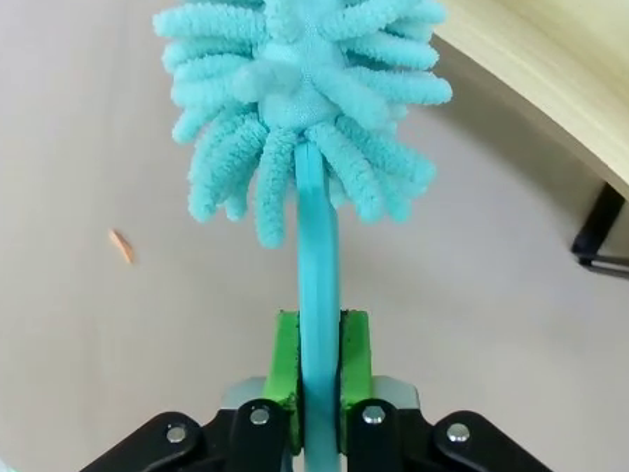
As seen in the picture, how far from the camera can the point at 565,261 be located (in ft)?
1.151

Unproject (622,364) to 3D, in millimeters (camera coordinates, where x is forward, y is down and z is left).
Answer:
(356, 109, -255)

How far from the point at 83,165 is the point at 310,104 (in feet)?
0.991

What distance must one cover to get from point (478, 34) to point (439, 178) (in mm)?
167

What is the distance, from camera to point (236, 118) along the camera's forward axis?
0.112m

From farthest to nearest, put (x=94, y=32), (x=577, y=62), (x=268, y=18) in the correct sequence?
(x=94, y=32) > (x=577, y=62) > (x=268, y=18)

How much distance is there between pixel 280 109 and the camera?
0.104 meters

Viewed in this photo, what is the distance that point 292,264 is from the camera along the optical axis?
0.353 m

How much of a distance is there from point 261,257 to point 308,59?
0.258 meters

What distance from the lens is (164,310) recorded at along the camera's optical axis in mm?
358

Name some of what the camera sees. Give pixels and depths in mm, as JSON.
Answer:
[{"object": "teal fluffy duster", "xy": [296, 37], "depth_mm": 101}]

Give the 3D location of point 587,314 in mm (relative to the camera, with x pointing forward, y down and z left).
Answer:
(354, 63, -213)

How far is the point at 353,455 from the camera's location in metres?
0.089

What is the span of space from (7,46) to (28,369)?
268mm

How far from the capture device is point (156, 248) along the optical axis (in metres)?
0.354

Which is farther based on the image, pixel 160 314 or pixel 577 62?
pixel 160 314

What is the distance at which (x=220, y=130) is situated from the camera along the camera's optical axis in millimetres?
113

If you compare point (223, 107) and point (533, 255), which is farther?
point (533, 255)
